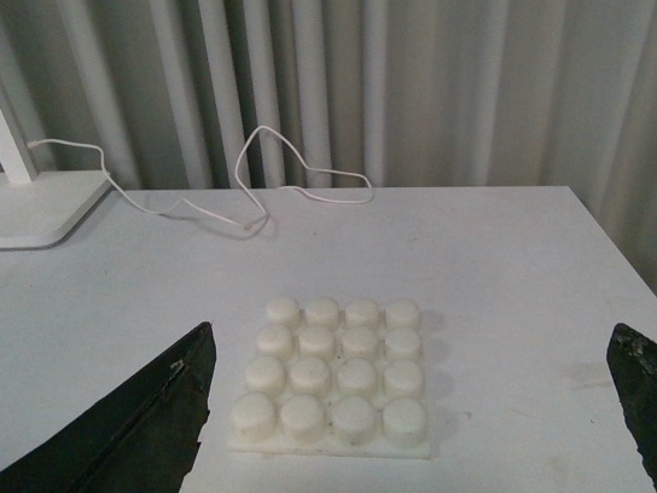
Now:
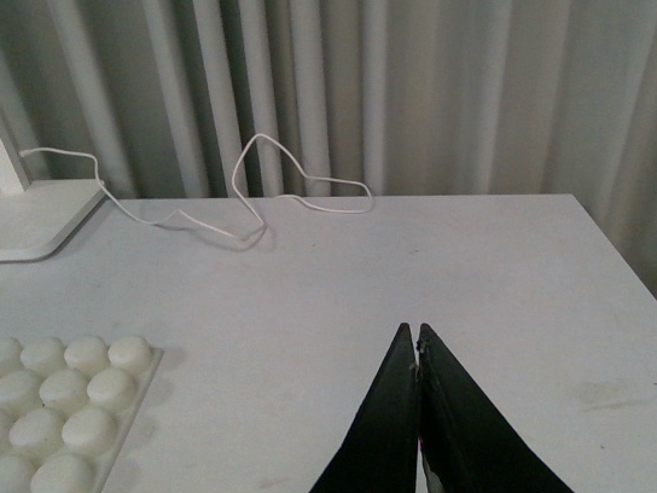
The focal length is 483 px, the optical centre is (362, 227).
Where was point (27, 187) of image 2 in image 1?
[34, 178]
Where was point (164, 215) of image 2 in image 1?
[169, 205]
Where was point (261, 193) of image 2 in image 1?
[263, 184]
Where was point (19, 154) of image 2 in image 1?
[27, 145]
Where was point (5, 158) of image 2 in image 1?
[13, 150]
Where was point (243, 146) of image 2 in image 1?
[246, 138]
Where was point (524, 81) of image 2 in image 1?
[521, 75]
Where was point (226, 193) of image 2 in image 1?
[229, 184]
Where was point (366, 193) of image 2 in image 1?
[366, 185]
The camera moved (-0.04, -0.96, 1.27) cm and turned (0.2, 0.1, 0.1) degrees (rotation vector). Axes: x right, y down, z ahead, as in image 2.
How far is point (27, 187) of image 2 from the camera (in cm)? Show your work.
Match in image 1: (34, 178)
Lens distortion: small
With the camera's turn undone = (34, 178) rotated by (-0.2, -0.1, -0.1) degrees = (33, 180)
Disparity in y = 180 - 187 = -7 px, too small to triangulate
Estimated depth ≈ 56.8 cm
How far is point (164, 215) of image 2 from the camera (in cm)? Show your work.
Match in image 1: (169, 205)
Lens distortion: small
With the camera's turn undone = (169, 205) rotated by (-0.2, -0.1, -0.1) degrees = (168, 207)
Disparity in y = 207 - 215 = -8 px, too small to triangulate
Estimated depth ≈ 54.9 cm
